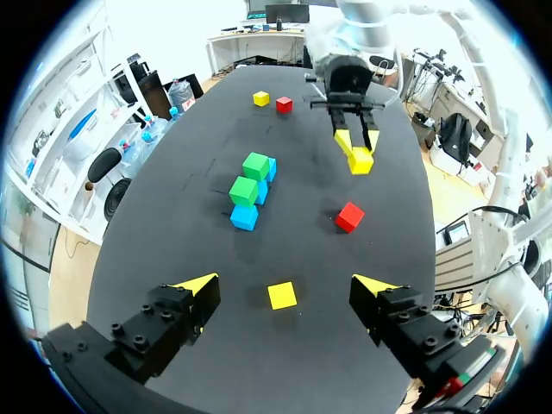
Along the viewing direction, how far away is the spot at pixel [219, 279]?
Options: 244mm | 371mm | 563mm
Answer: 244mm
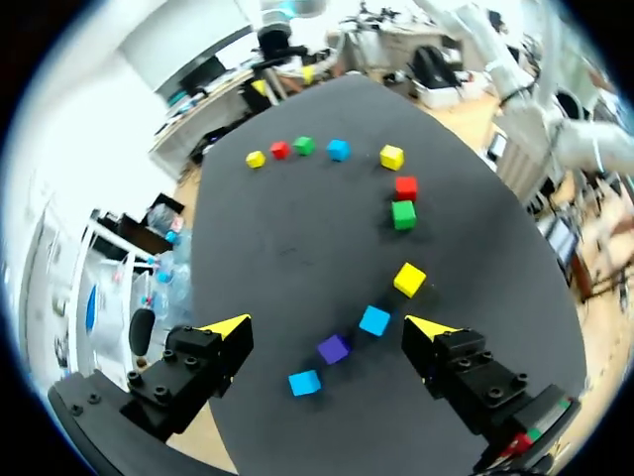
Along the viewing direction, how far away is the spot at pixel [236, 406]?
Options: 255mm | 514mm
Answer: 255mm
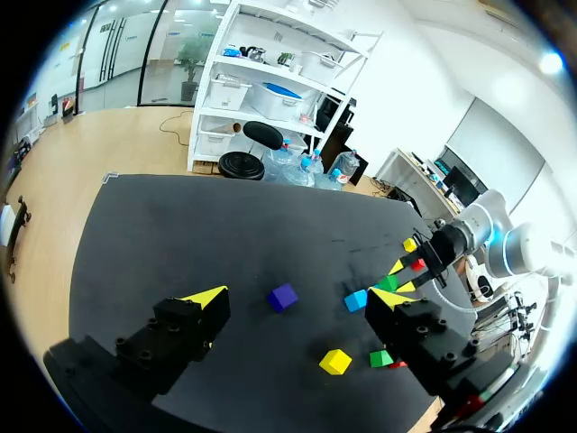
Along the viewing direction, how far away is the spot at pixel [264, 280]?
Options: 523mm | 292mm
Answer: 292mm
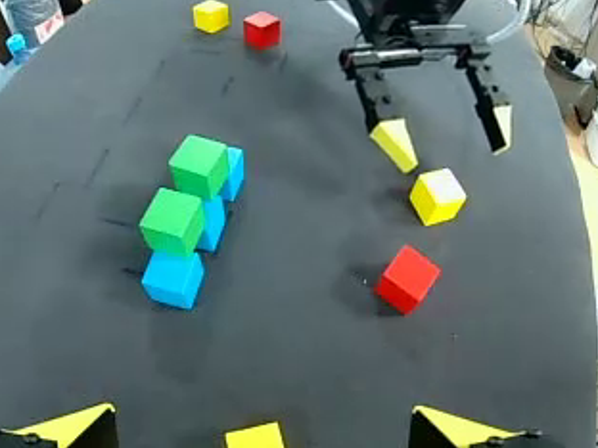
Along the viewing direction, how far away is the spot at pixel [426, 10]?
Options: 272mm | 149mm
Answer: 272mm
